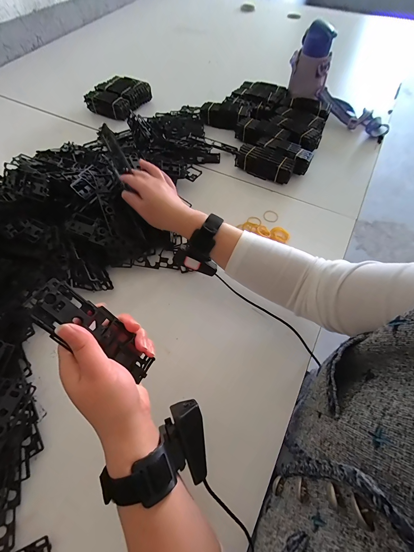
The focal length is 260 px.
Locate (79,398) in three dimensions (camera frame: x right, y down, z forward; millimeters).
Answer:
(-105, 101, 212)

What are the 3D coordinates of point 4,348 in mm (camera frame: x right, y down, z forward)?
(-270, 97, 342)

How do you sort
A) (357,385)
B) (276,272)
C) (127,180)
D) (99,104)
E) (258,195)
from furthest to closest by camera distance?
(99,104) > (258,195) > (127,180) > (276,272) > (357,385)

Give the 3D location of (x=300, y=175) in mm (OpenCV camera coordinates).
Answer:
(211, -228, 581)

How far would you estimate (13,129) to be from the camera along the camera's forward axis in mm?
725

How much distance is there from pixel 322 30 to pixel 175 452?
3.047 ft

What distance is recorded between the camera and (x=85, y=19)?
1.092 m

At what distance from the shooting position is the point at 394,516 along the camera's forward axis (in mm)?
150

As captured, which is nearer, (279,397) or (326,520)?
(326,520)

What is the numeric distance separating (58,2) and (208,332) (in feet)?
4.554

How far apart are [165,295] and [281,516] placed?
0.306m

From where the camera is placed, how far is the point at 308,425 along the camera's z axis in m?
0.304

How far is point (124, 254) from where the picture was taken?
438mm

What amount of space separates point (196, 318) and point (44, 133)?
27.78 inches

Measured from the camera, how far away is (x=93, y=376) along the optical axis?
8.28 inches

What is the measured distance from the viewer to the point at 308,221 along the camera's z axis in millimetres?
565

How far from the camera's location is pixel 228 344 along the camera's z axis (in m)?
0.415

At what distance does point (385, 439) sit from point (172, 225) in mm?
330

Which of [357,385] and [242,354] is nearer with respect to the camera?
[357,385]

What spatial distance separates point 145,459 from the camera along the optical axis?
0.701ft

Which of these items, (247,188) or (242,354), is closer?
(242,354)

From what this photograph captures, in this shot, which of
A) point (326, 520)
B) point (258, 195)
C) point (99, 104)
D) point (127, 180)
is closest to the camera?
point (326, 520)

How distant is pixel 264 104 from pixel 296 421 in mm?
721
